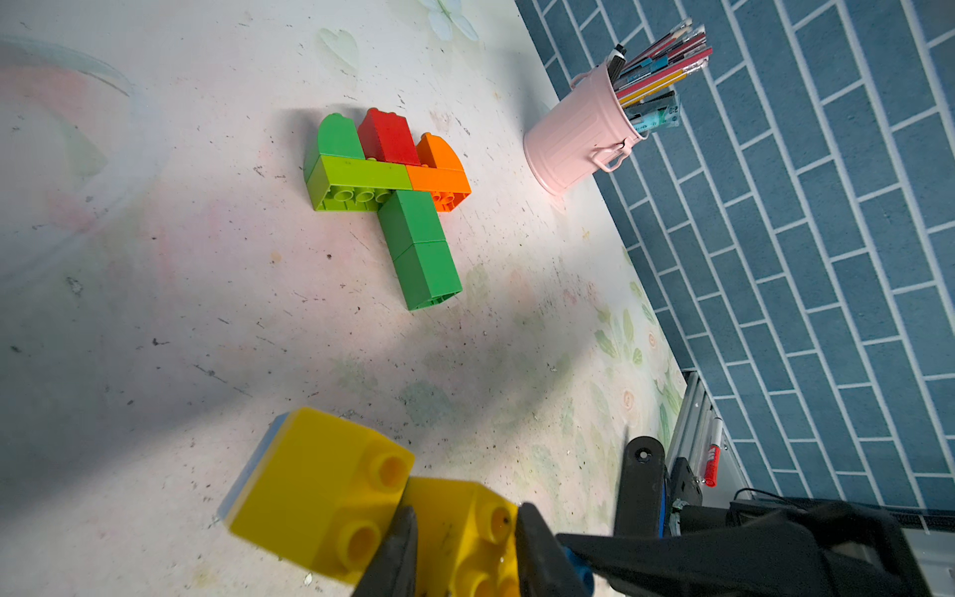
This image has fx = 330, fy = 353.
Q1. Pulled directly away from the camera, would the green brick at x=426, y=270 lead the way ahead of the pink cup?
A1. No.

Q2. With a barrier placed midway between the pink cup and the yellow brick at x=313, y=506, which side of it in the image, left or right, would the arm reach to grab the yellow brick at x=313, y=506?
A2. Left.

Q3. Would the green brick at x=426, y=270 need a longer hook than the pink cup to pull it in to the camera?
A3. No.

Q4. Turn the picture a quarter turn clockwise: would the green brick at x=426, y=270 be below or above the pink cup?
A4. Above.

